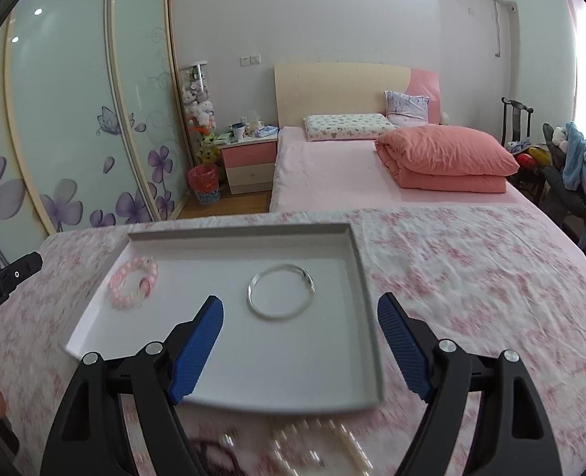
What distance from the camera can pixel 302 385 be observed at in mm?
174

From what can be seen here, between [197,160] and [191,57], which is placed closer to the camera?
[191,57]

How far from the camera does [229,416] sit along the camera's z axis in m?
0.154

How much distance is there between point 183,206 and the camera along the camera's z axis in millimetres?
1992

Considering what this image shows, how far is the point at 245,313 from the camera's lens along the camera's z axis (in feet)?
0.775

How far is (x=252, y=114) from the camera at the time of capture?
1900mm

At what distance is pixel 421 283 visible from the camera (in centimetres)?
24.2

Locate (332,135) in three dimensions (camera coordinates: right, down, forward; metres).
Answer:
(0.272, -0.712, 1.588)

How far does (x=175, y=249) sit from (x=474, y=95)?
112.71 inches

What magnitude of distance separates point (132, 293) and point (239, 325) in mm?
156

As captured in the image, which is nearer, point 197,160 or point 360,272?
point 360,272

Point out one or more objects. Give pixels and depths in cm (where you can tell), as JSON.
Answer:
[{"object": "pink bead bracelet", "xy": [132, 281]}, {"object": "floral cloth", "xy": [480, 285], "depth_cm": 22.4}, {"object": "white pearl bracelet", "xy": [320, 455]}, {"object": "dark bracelet", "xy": [217, 464]}, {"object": "shallow white tray", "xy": [334, 266], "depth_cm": 27.6}, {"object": "flowered wardrobe", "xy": [64, 114]}]

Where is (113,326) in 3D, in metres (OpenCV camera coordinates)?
(-0.216, 0.106, 0.222)

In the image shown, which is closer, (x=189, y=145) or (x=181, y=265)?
(x=181, y=265)

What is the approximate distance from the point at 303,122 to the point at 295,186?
1089 millimetres

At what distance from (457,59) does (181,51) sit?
8.510ft

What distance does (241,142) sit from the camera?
5.829ft

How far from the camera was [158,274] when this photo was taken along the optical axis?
28.7 centimetres
